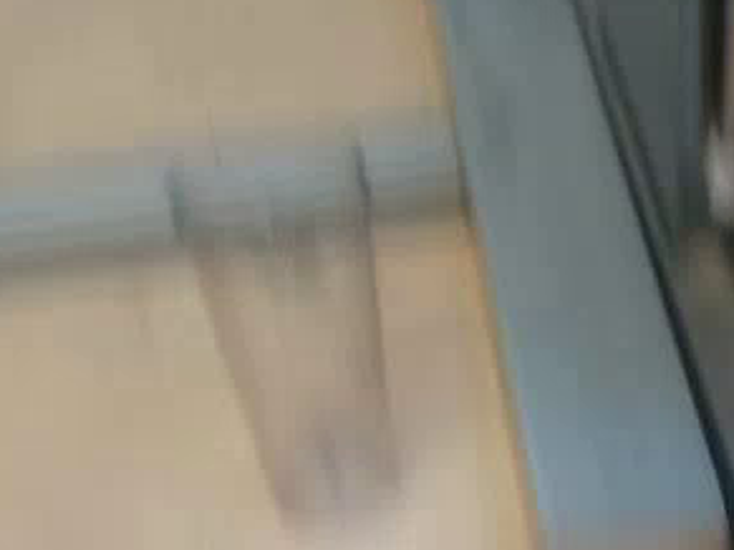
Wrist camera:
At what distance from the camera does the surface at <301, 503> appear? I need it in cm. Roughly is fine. 47
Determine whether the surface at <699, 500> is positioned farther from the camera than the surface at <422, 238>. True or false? False
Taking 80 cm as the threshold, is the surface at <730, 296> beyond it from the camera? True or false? False
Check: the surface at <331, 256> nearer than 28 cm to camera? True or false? False
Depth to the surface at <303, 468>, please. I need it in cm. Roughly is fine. 46
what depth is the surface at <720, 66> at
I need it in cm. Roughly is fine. 43
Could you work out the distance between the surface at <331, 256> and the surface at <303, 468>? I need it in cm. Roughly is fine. 8
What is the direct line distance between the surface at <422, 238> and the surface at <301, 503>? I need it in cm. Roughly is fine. 13
